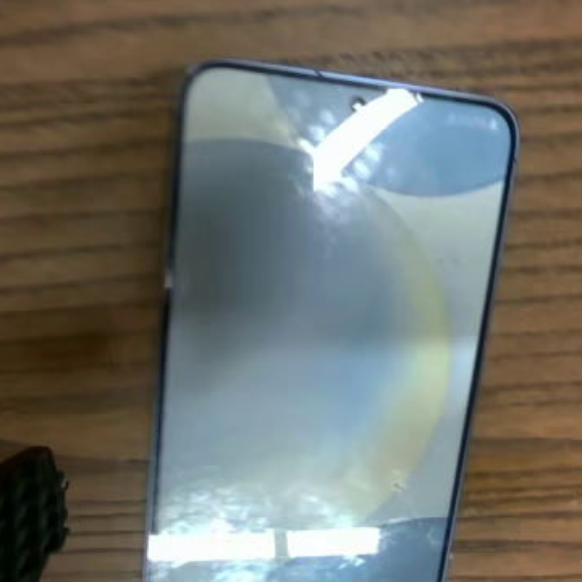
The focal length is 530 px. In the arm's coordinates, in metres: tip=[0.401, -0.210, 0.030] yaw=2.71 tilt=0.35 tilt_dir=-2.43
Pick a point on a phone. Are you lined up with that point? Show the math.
Phone: pixel (343, 175)
Where the gripper would land: (293, 420)
Error right in the image ≈ 0.011 m
Error up in the image ≈ 0.056 m
Image right, in the arm's axes = (cos(yaw), sin(yaw)) = (cos(2.71), sin(2.71)) = (-0.908, 0.418)
Image up, in the arm's axes = (-sin(yaw), cos(yaw)) = (-0.418, -0.908)
Move = error right × image right + error up × image up = 0.011 × (-0.908, 0.418) + 0.056 × (-0.418, -0.908) = (-0.033, -0.046) m
Target = tip + move = (0.401, -0.210) + (-0.033, -0.046) = (0.368, -0.256) m
Length of the move = √((-0.033)² + (-0.046)²) = 0.057 m
Lined up (within 0.02 m)? 0.057 ≥ 0.02, so no
